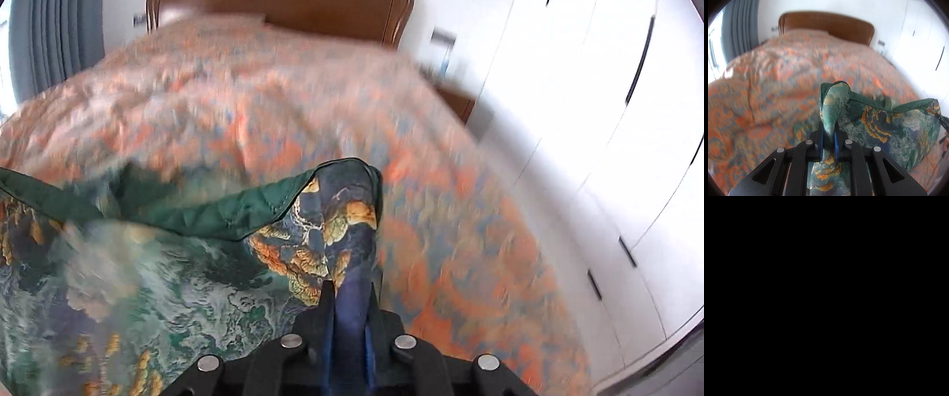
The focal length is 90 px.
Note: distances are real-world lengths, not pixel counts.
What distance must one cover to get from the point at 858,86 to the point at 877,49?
1895mm

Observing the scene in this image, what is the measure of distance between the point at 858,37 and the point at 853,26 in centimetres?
23.5

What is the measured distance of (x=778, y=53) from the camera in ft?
2.057

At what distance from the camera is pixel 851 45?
3.772 ft

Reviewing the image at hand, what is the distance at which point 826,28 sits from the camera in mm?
1230

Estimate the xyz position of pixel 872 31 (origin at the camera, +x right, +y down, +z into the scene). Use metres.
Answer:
(0.870, -1.316, 1.277)

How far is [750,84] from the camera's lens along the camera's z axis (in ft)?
1.040

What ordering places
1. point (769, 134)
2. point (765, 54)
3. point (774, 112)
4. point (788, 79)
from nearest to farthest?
point (769, 134)
point (774, 112)
point (788, 79)
point (765, 54)

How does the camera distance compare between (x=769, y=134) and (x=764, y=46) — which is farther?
(x=764, y=46)

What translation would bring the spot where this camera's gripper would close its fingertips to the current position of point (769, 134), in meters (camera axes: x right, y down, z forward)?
(-0.168, 0.066, 0.087)

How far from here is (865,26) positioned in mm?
1216

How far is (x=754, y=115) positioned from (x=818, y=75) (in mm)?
323

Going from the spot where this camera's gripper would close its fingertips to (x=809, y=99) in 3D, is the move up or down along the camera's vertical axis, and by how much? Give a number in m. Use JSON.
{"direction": "up", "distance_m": 0.036}

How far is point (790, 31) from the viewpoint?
1031mm

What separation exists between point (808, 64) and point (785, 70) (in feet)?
0.448

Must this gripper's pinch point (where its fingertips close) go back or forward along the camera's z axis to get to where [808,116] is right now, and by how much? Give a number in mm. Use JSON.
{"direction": "forward", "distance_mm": 156}

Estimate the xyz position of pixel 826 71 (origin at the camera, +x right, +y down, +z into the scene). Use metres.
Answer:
(-0.007, -0.149, 0.474)

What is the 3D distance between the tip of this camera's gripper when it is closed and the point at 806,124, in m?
0.155

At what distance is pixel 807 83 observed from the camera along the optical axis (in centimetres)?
37.0

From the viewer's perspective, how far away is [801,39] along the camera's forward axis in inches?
38.03

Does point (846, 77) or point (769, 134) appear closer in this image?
point (769, 134)

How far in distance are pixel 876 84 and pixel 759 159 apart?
0.614 metres

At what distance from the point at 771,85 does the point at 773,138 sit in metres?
0.234

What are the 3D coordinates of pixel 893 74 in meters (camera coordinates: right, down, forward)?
(0.610, -0.227, 0.675)

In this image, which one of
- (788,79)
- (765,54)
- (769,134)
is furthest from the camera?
(765,54)

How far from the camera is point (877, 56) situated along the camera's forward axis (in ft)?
3.451

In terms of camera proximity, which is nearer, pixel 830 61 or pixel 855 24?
pixel 830 61
